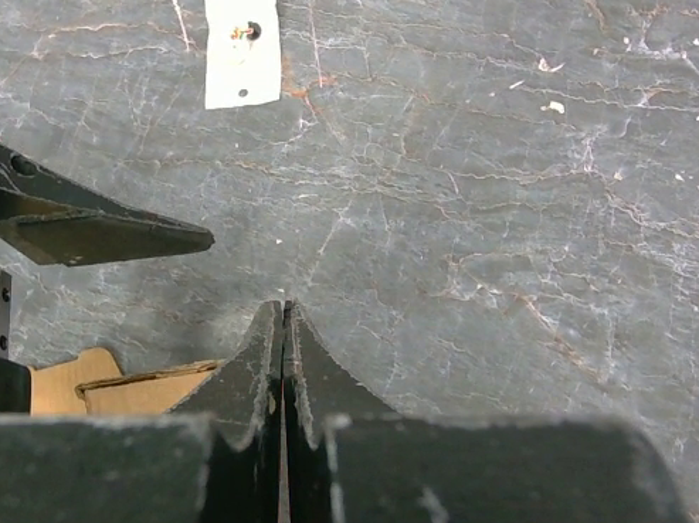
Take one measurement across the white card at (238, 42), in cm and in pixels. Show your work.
Real size: about 4.2 cm
Opposite edges: (208, 43), (279, 42)
Apparent size = sqrt((279 - 208)^2 + (43 - 42)^2) = 71 px
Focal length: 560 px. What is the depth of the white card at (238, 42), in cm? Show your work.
Distance from the camera = focal length * real size / apparent size = 560 * 4.2 / 71 = 33.1 cm
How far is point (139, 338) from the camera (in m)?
0.29
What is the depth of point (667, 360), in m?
0.23
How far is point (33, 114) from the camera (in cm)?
34.7
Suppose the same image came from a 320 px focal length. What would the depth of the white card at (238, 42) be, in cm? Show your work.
Distance from the camera = focal length * real size / apparent size = 320 * 4.2 / 71 = 18.9 cm
